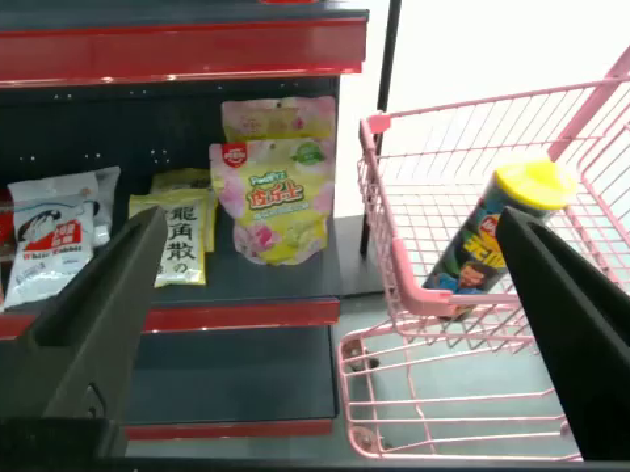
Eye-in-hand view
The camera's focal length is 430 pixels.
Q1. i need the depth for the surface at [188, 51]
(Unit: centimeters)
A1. Relative to the camera, the surface at [188, 51] sits at a depth of 33.4 centimeters.

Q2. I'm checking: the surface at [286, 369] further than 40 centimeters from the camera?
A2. Yes.

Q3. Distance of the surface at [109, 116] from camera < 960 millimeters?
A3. Yes.

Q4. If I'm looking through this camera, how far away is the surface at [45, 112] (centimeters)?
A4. Measured from the camera, the surface at [45, 112] is 69.9 centimeters away.

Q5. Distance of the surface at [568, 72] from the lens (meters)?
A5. From the lens, the surface at [568, 72] is about 2.164 meters away.

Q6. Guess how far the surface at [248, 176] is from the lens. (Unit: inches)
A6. Seen from the camera, the surface at [248, 176] lies at a depth of 23.4 inches.

